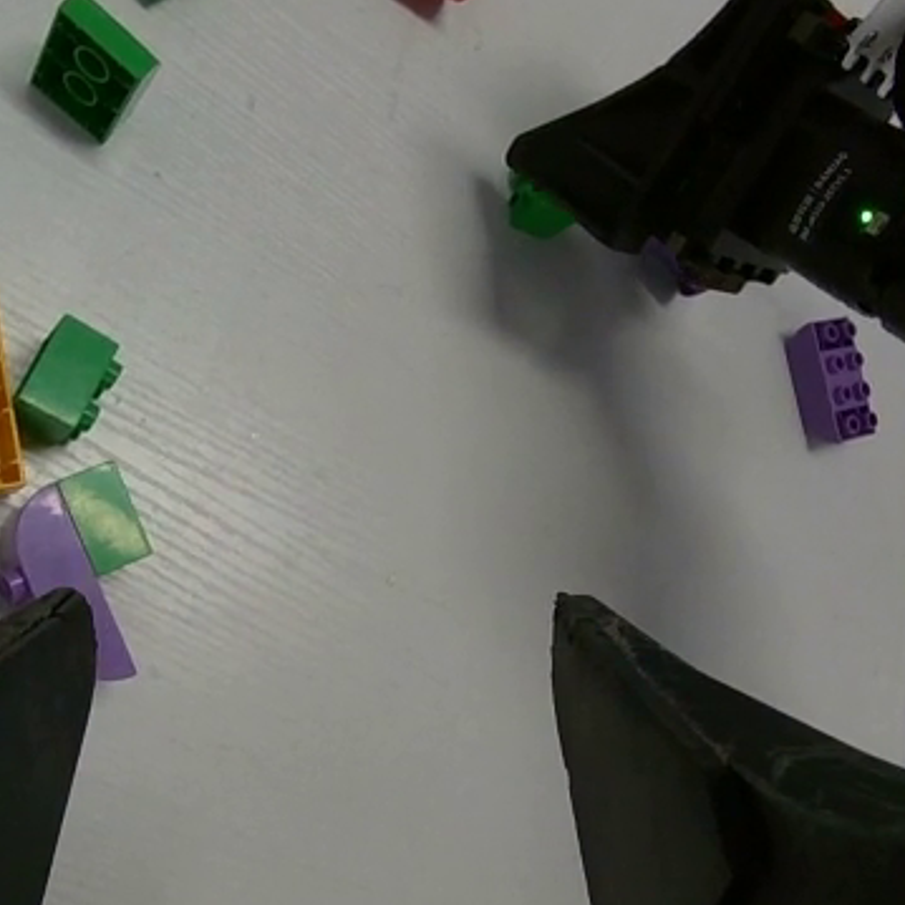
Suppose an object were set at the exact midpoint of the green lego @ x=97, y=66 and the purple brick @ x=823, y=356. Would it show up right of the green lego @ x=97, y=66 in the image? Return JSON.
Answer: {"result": "yes"}
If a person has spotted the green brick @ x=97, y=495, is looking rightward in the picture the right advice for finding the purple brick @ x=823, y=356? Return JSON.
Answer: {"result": "yes"}
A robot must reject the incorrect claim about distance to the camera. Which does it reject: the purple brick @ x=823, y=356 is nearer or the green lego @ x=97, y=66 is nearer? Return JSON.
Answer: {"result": "the purple brick is nearer"}
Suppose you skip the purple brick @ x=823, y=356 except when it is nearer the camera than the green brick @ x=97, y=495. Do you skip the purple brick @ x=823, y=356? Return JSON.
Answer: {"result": "yes"}
